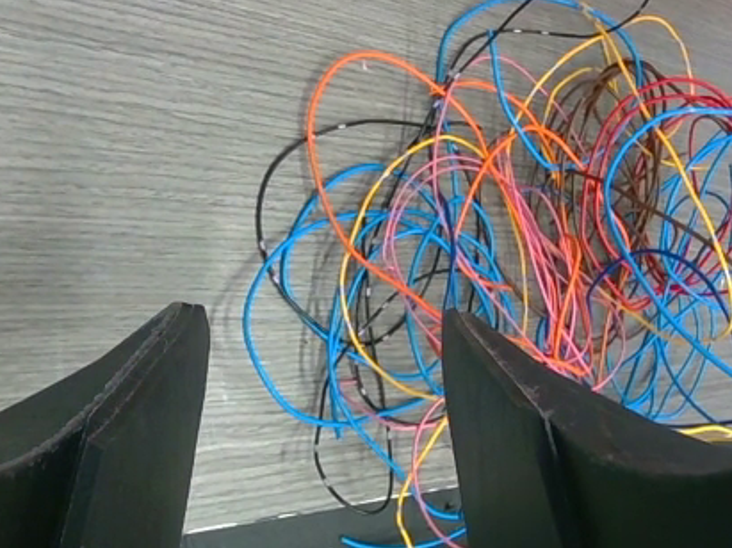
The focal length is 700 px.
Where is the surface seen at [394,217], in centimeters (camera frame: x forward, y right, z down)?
(27.1, 1.1, -2.2)

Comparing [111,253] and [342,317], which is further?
[342,317]

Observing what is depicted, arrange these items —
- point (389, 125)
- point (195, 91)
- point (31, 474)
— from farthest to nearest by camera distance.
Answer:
point (389, 125) > point (195, 91) > point (31, 474)

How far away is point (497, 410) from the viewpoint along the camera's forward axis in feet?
0.337

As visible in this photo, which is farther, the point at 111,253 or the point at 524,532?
the point at 111,253

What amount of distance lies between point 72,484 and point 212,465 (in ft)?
0.588

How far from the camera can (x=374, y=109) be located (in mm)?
274

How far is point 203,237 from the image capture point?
238 mm

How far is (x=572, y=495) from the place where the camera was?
7.3 centimetres

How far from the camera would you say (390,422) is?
28.9 centimetres

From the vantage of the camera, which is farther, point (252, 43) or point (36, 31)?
point (252, 43)

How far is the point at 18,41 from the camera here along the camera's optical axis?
199mm

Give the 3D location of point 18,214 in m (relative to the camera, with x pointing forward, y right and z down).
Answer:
(0.203, -0.104, -0.018)

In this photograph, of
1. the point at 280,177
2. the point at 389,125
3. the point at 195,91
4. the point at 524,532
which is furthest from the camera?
the point at 389,125

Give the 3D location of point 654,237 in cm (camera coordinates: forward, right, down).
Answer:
(38.1, 15.5, -2.0)

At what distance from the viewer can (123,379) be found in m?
0.100

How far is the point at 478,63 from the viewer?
0.998 ft

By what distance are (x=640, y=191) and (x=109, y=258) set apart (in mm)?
262

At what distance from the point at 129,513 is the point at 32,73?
15.7 cm

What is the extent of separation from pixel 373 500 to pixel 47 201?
0.563ft

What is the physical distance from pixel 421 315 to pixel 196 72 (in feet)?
0.438

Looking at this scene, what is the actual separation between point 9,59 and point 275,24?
0.091 metres

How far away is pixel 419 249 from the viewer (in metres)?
0.275
